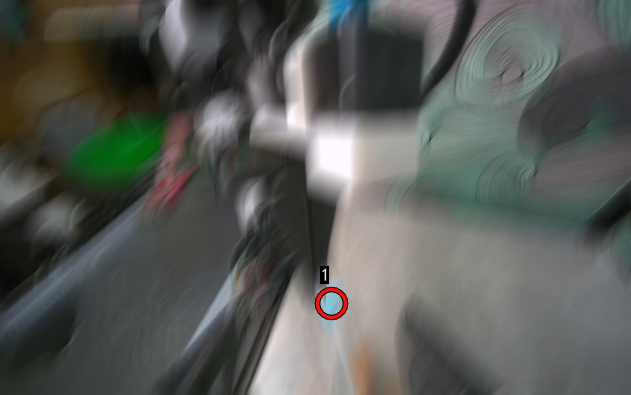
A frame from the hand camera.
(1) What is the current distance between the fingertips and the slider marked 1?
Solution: About 4.5 centimeters.
